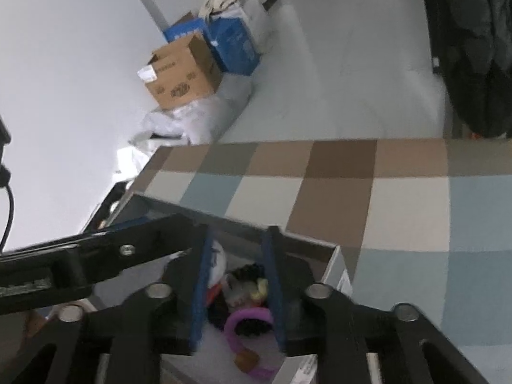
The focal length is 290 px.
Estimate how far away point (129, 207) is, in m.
0.24
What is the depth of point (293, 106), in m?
1.09
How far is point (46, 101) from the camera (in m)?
0.89
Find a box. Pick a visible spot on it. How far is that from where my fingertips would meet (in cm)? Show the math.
Where the fingertips would meet: pixel (239, 239), depth ~ 12.9 cm
Box: pixel (182, 73), depth ~ 109.2 cm
Ahead = object depth - fingertip depth = 109.2 - 12.9 = 96.3 cm
Right of the fingertips ~ -21.1 cm
Down from the fingertips ~ -36.8 cm
Total distance = sqrt(ahead**2 + right**2 + down**2) = sqrt(96.3**2 + (-21.1)**2 + (-36.8)**2) = 105.2 cm
